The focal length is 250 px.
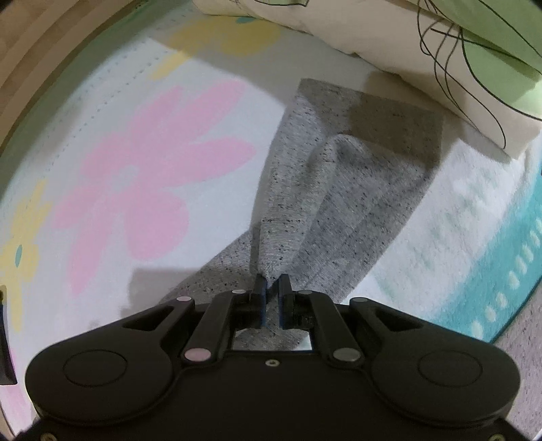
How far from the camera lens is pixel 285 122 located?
0.204m

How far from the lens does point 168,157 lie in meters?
0.240

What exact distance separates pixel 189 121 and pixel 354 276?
0.737ft

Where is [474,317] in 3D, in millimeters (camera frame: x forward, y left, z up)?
(133, -146, -64)

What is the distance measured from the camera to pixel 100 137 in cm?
29.8

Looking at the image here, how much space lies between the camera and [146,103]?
0.282 metres

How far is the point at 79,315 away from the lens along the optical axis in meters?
0.228

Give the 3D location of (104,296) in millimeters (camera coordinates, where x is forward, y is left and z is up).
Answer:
(221, 181, -72)

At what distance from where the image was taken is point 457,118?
0.170m

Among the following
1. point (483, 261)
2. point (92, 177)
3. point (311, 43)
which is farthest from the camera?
point (92, 177)

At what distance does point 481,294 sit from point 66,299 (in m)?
0.439

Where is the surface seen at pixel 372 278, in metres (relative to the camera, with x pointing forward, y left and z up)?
(0.153, -0.064, -0.032)

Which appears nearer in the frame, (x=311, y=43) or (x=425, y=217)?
(x=425, y=217)

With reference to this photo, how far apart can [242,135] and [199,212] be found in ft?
0.262

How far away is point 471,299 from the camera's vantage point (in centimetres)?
13.7

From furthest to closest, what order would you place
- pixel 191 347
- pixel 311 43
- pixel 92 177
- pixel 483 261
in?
1. pixel 92 177
2. pixel 311 43
3. pixel 483 261
4. pixel 191 347

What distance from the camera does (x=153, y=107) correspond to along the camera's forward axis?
10.80 inches

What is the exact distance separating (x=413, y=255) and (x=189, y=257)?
0.571ft

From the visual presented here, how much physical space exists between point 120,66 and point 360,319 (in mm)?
557

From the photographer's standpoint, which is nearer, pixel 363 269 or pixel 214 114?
pixel 363 269

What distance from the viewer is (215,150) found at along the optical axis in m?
0.225

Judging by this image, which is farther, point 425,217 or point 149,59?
point 149,59

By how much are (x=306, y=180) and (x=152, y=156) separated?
18.2 centimetres
